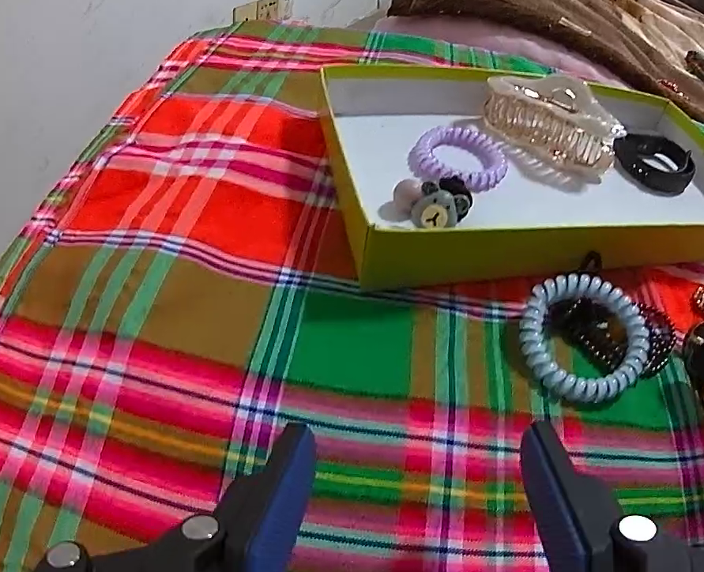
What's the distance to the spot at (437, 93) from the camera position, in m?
0.289 m.

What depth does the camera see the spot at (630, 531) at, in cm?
6.5 cm.

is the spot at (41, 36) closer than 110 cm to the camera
Yes.

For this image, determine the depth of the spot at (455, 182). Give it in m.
0.225 m.

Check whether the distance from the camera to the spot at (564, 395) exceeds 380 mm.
No.

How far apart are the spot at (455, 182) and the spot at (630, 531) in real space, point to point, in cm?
18.4 cm.

